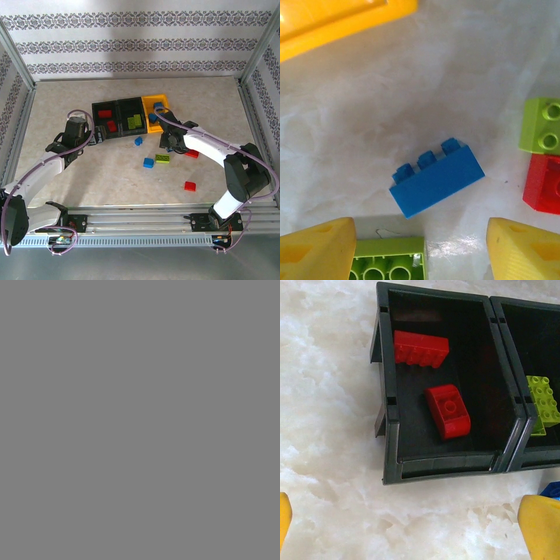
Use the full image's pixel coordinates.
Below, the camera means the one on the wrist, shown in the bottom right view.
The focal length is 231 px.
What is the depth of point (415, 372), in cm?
27.9
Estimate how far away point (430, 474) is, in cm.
20.9
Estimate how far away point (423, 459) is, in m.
0.198
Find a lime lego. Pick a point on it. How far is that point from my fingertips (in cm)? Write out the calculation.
Where the fingertips would meet: at (404, 505), depth ≈ 9.4 cm
Lime lego: at (542, 402), depth ≈ 27.9 cm
Ahead = object depth − fingertip depth = 27.9 − 9.4 = 18.5 cm
Right of the fingertips ≈ 17.0 cm
Down from the fingertips ≈ -5.8 cm
Total distance = √(ahead² + right² + down²) = √(18.5² + 17.0² + (-5.8)²) = 25.8 cm
